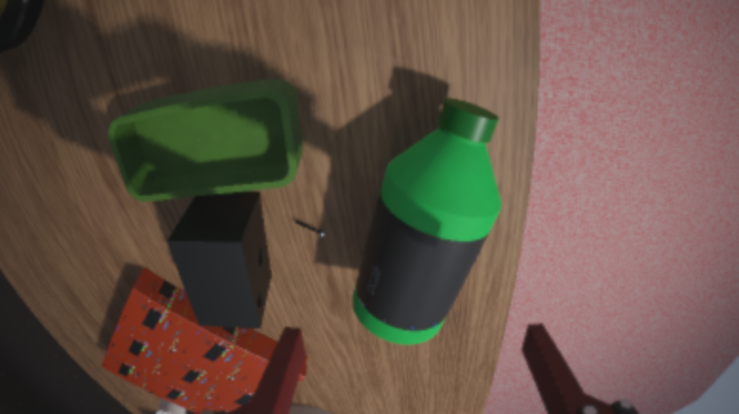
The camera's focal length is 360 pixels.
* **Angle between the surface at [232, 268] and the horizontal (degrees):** 0
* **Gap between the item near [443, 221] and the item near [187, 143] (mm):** 49
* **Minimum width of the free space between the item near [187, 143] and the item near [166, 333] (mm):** 93
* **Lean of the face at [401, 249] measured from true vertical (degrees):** 52
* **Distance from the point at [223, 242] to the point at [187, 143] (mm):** 74
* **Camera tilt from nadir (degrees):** 32
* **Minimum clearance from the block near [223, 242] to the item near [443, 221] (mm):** 64
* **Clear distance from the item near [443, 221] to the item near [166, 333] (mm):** 119
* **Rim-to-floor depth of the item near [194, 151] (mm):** 26
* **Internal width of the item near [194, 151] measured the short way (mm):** 49
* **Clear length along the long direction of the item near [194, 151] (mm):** 108
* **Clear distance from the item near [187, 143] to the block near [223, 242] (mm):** 13
